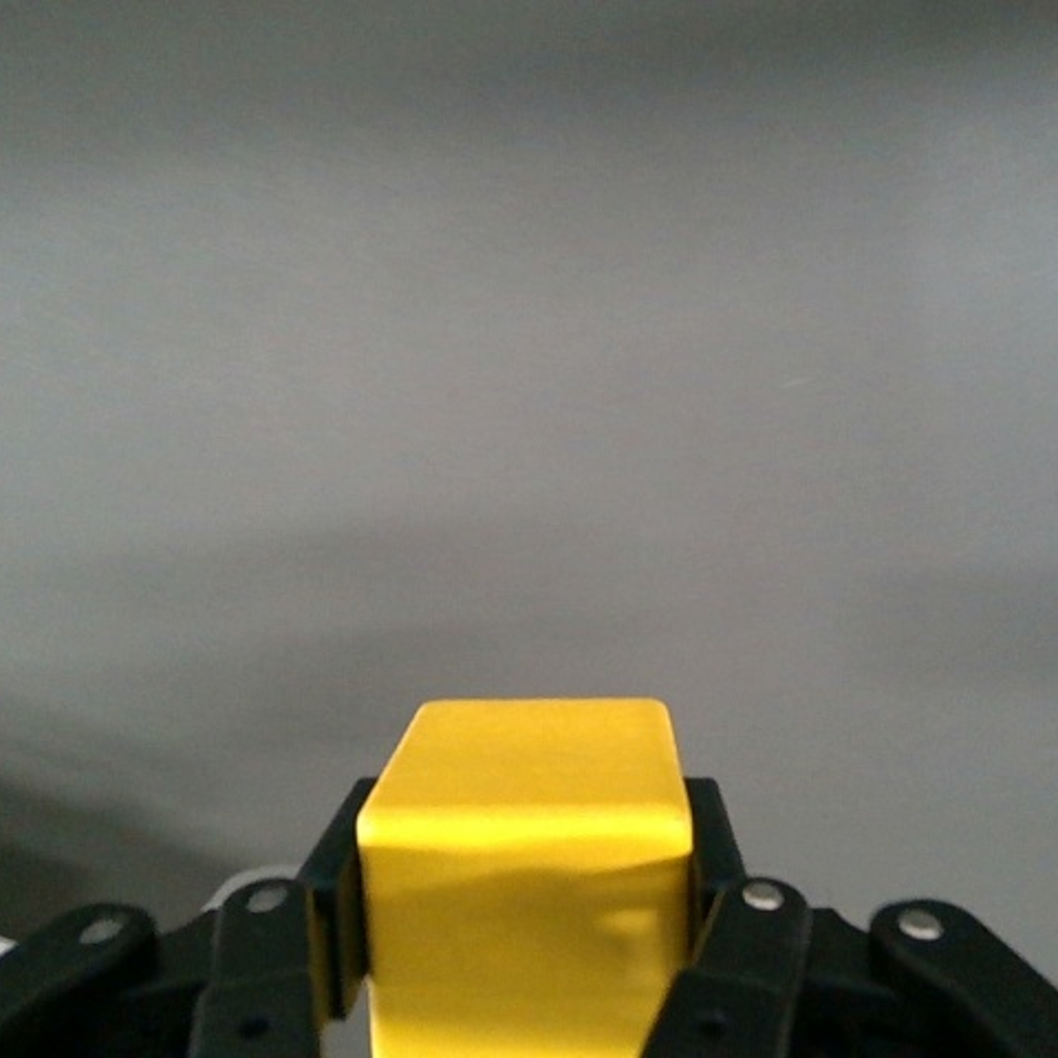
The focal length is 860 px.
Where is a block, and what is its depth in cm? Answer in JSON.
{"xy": [521, 825], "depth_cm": 13.3}
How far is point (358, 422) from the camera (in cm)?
42.1
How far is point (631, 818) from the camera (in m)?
0.133
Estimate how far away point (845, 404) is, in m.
0.396
